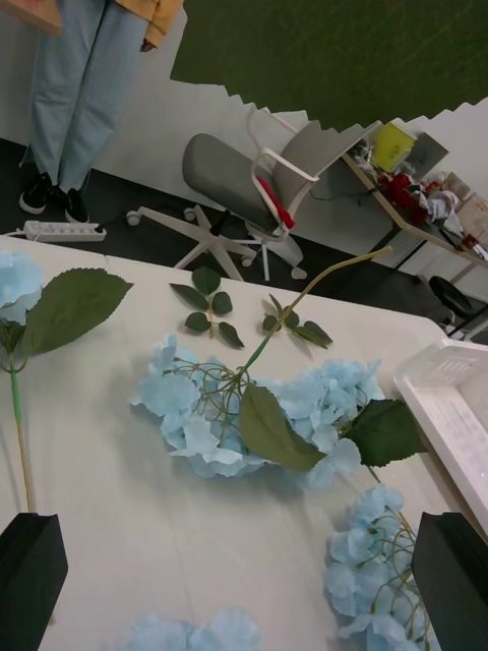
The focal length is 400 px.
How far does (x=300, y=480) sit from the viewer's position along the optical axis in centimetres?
42.9

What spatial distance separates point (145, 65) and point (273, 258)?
122.5 cm

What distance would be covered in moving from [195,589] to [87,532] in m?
0.096

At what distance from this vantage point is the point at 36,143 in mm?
1548

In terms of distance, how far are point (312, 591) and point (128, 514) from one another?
188 mm

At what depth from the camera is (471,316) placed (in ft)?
8.015

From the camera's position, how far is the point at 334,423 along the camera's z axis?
435 millimetres

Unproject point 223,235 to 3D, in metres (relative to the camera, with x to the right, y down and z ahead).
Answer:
(-0.105, -0.507, 2.241)

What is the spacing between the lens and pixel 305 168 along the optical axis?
5.259 ft

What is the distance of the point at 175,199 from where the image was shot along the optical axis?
2.259 metres

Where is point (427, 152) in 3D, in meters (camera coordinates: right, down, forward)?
(1.141, -1.069, 2.430)

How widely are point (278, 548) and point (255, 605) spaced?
2.17 inches

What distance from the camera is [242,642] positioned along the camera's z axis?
23.0 cm

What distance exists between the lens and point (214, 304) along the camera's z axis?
1.829 ft

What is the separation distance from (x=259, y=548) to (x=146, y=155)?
2028 millimetres

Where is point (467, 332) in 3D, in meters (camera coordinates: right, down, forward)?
(1.890, 0.054, 3.325)

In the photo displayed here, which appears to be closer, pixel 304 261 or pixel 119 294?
pixel 119 294

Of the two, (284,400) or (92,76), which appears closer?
(284,400)

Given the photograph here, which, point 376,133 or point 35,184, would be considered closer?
point 35,184

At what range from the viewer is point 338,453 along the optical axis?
41.1cm

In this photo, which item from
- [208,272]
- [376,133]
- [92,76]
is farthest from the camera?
[376,133]

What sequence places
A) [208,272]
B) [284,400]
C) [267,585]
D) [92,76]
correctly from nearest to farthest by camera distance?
1. [267,585]
2. [284,400]
3. [208,272]
4. [92,76]

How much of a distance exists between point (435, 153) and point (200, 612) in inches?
108.59
